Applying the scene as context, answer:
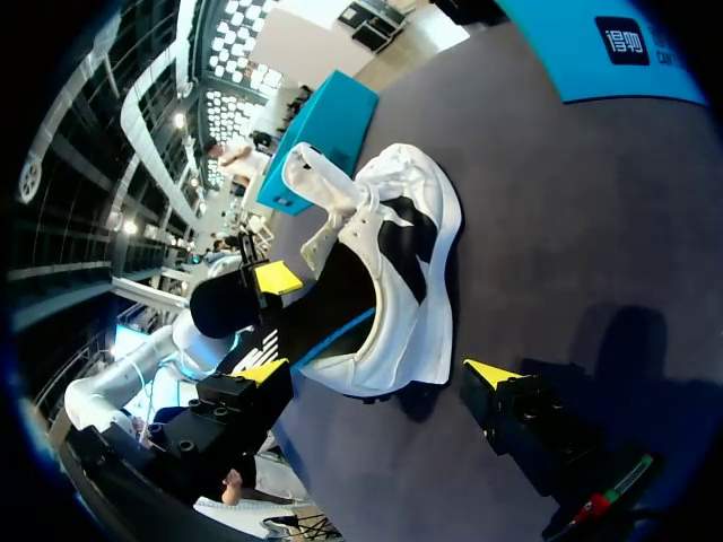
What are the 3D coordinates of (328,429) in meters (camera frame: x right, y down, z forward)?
(-0.078, 0.242, 0.317)

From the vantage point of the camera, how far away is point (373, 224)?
0.186 metres

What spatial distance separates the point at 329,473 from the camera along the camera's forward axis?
285mm

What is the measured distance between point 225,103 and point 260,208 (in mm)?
5813

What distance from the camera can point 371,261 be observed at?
171 mm

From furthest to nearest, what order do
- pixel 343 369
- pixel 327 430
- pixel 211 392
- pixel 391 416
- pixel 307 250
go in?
pixel 327 430
pixel 391 416
pixel 307 250
pixel 343 369
pixel 211 392

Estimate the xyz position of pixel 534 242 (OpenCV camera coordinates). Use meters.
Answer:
(0.130, -0.029, 0.164)

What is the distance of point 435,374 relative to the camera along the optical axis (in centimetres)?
19.0

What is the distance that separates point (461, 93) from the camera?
0.267 meters

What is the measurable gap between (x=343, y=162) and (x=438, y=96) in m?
0.232

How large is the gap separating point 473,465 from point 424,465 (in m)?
0.057

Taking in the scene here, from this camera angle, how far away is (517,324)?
162 millimetres

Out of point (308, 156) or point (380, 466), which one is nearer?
point (308, 156)

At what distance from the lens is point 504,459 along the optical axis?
12.9 cm

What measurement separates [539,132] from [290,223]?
2.420 feet

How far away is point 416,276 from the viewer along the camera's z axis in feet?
0.631

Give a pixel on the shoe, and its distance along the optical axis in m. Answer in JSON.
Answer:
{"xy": [412, 260], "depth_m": 0.193}

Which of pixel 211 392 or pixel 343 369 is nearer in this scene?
pixel 211 392
